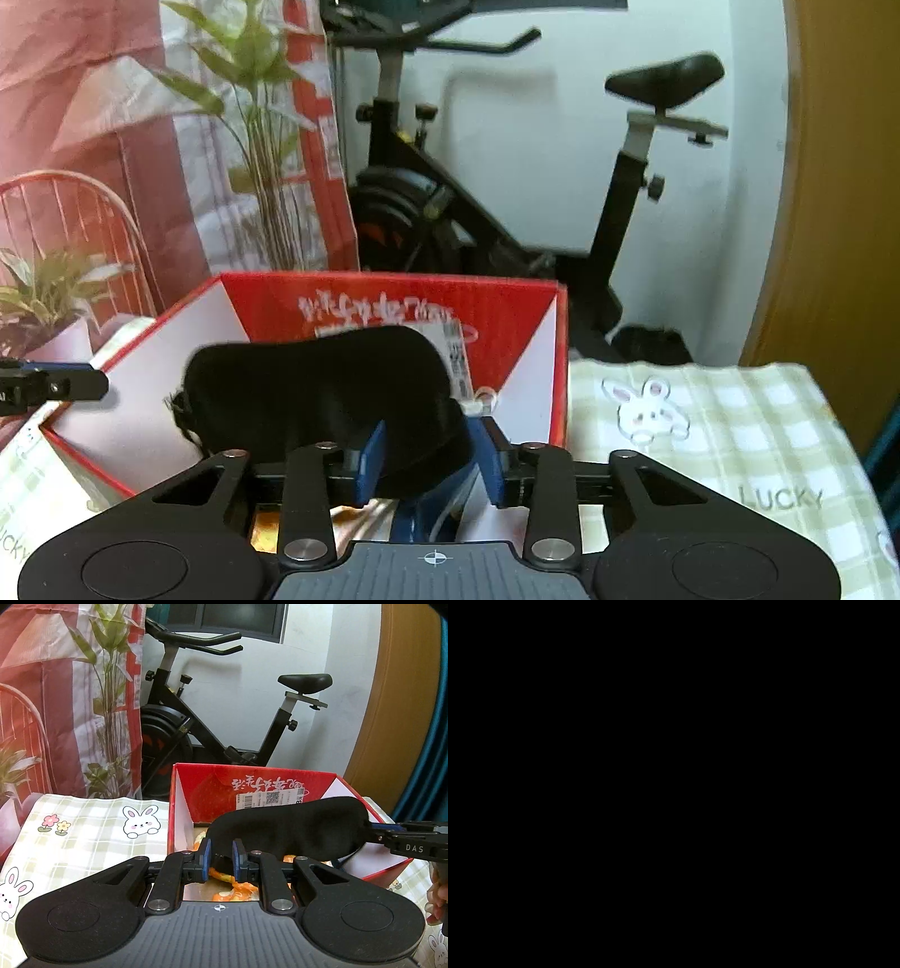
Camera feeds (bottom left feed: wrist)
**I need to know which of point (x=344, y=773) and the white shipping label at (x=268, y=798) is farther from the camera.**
point (x=344, y=773)

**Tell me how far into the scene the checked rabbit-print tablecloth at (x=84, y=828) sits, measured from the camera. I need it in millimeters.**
331

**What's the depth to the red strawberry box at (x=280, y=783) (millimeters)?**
353

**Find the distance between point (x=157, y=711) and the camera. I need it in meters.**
0.899

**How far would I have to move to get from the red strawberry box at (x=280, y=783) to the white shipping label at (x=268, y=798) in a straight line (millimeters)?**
34

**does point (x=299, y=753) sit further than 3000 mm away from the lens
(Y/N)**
N.

